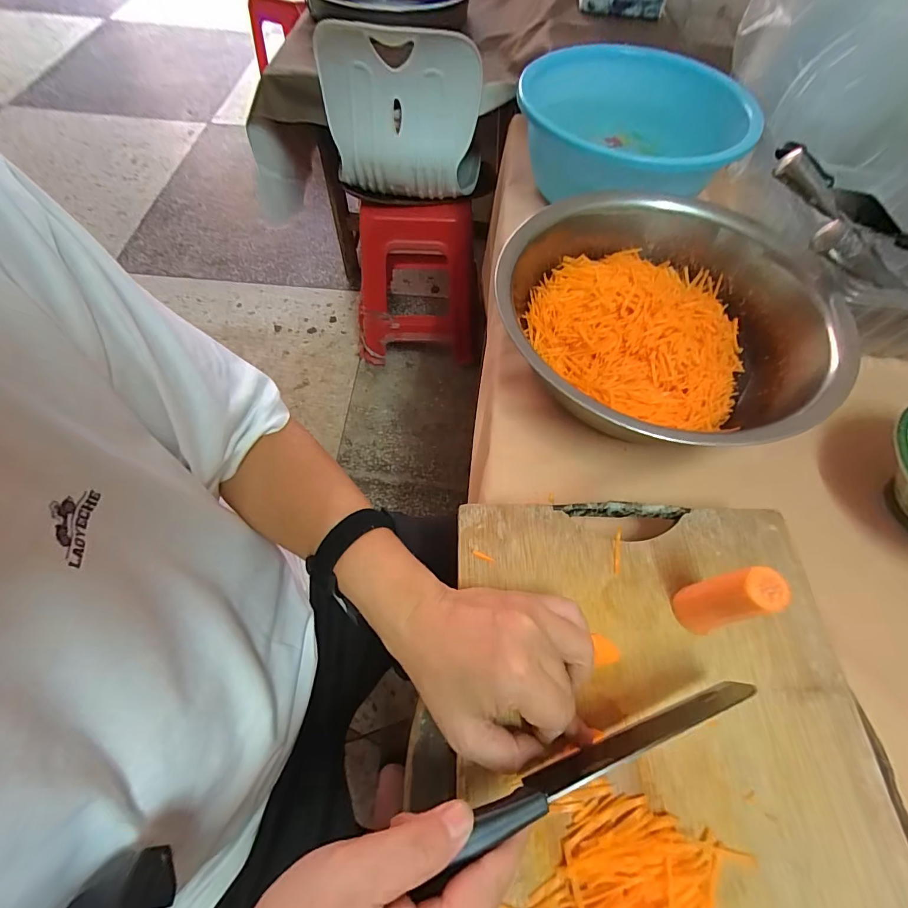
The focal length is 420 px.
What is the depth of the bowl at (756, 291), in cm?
48.9
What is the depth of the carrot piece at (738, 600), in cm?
30.6
